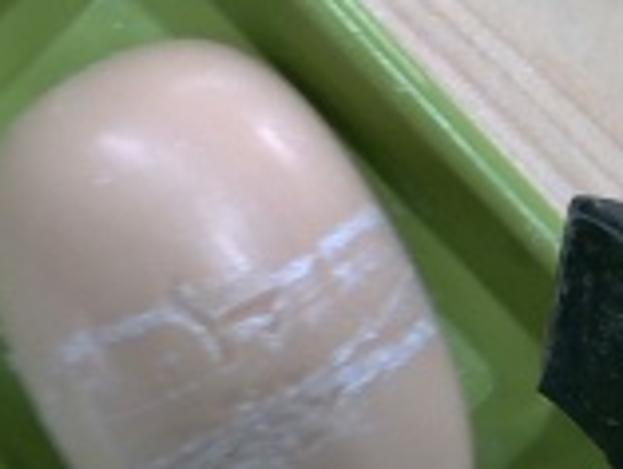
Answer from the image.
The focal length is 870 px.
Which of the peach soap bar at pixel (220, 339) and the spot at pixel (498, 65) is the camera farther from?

The spot at pixel (498, 65)

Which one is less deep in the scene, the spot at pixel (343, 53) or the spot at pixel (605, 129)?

The spot at pixel (343, 53)

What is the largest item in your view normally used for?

It looks like a bar of soap, which is normally used for washing.

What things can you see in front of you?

A peach soap-like bar, a green tray, a pale wood-like surface and a black piece at the right edge

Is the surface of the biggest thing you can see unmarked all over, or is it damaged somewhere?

It is smooth at one end but has rough, whitish scrapes across it.

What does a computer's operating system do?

It manages the computer's hardware and lets other programs run on it.

